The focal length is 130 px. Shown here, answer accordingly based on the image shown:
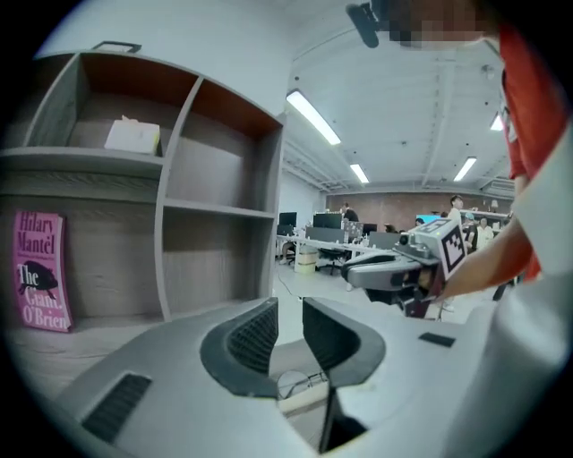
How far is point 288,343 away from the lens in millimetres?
243

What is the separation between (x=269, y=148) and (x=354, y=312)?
0.442 m

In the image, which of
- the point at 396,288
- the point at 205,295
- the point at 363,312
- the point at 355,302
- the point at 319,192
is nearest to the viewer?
the point at 363,312

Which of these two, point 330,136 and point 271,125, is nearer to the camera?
point 271,125

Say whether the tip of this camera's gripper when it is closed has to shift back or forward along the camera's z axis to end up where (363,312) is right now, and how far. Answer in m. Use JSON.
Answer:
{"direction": "back", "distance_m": 0.044}

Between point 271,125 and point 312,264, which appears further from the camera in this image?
point 312,264

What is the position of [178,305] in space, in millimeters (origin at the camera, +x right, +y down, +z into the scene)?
(-294, 205, 276)

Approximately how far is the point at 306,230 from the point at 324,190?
9.449 feet

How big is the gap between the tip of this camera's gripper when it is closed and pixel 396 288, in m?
0.132

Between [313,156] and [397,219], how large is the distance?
328.1cm

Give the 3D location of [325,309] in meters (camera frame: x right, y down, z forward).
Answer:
(0.026, 0.053, 0.081)

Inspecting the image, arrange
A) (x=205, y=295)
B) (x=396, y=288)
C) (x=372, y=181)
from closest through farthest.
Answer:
1. (x=396, y=288)
2. (x=205, y=295)
3. (x=372, y=181)

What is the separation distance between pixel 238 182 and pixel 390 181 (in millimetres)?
5013

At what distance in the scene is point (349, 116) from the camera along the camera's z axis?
1707 mm

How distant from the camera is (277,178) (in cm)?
35.4

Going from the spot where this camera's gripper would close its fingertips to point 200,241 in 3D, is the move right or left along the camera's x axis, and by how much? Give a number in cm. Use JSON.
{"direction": "left", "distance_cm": 24.5}

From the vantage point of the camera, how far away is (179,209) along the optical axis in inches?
8.79

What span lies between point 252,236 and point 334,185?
16.138 ft

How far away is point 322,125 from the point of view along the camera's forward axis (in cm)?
158.2

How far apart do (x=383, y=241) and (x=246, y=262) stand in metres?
1.972

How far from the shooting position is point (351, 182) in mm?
4281

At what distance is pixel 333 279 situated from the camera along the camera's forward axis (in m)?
2.626

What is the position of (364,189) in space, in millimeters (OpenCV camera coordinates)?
(2761, -1458, 4270)

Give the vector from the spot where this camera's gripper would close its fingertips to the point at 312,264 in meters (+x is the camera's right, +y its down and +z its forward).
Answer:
(0.596, 0.752, 2.942)

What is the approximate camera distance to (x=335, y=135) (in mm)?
1754

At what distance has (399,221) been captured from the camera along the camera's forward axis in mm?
3550

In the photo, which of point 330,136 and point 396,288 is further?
point 330,136
